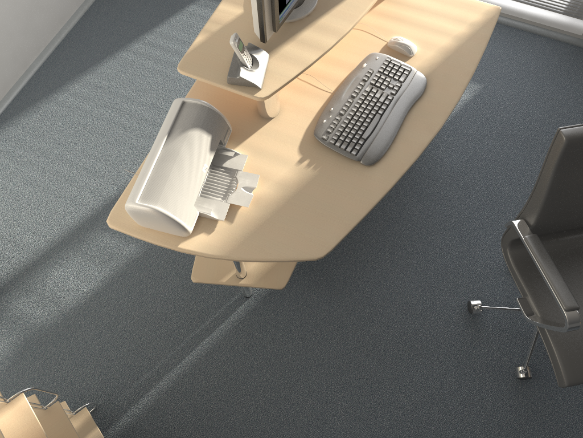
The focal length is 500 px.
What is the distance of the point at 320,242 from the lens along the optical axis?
1.62 m

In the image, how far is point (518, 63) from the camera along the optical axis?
2.86 m

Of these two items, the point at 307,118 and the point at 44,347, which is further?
the point at 44,347

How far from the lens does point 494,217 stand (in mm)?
2452

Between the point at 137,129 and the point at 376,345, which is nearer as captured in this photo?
the point at 376,345

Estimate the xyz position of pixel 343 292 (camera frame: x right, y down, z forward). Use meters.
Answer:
(0.24, 0.33, 2.31)

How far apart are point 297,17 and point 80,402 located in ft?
5.81

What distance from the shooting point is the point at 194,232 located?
5.39 feet

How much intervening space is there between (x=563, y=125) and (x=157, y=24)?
2362mm

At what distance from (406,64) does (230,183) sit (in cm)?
81

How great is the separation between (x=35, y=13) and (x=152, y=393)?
213 centimetres

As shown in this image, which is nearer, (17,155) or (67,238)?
(67,238)

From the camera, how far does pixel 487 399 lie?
2.10 metres

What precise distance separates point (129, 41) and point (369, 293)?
2.02 meters

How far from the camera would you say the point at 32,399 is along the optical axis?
5.79ft

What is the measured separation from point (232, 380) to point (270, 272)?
19.9 inches

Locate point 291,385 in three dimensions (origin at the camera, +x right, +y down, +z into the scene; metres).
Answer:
(0.00, 0.70, 2.14)

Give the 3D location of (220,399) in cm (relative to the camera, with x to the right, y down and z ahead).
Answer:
(-30, 76, 212)

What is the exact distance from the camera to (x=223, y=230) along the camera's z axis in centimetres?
164

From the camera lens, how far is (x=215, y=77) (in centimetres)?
171

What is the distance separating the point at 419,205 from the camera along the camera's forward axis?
2487 millimetres

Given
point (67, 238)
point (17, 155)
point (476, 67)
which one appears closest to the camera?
point (476, 67)

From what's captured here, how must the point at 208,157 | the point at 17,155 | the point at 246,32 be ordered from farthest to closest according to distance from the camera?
the point at 17,155
the point at 246,32
the point at 208,157
